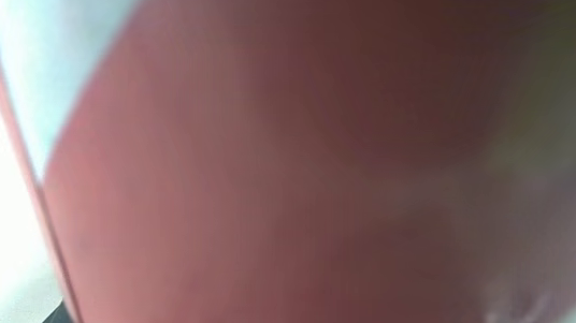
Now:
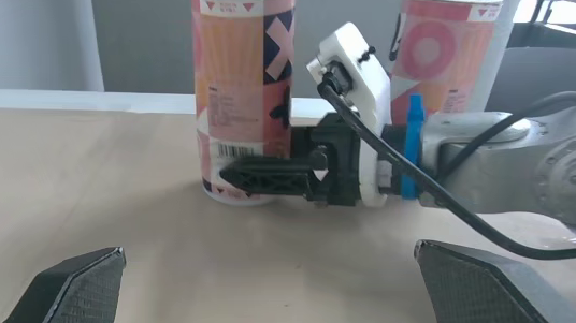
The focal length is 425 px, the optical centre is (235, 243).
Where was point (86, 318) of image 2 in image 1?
on the gripper
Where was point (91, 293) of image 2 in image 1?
on the gripper
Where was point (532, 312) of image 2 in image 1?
on the gripper
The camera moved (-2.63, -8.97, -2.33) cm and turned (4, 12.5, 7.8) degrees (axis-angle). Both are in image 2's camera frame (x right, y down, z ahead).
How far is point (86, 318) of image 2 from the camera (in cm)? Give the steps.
Match in image 1: it moves with the camera, so can't triangulate
Estimated depth: about 7.6 cm
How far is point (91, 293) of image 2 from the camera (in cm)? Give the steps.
Match in image 1: it moves with the camera, so can't triangulate
Estimated depth: about 8.0 cm
